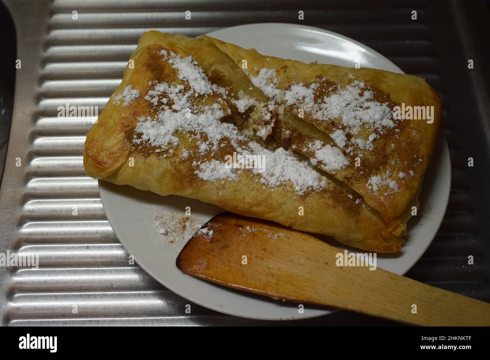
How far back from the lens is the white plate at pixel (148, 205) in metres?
0.400
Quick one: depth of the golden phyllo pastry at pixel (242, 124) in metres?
0.406
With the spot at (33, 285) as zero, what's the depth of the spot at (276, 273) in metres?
-0.057
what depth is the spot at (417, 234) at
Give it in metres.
0.385
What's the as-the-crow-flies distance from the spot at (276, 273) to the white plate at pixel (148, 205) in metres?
0.103
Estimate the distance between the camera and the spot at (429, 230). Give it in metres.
0.384
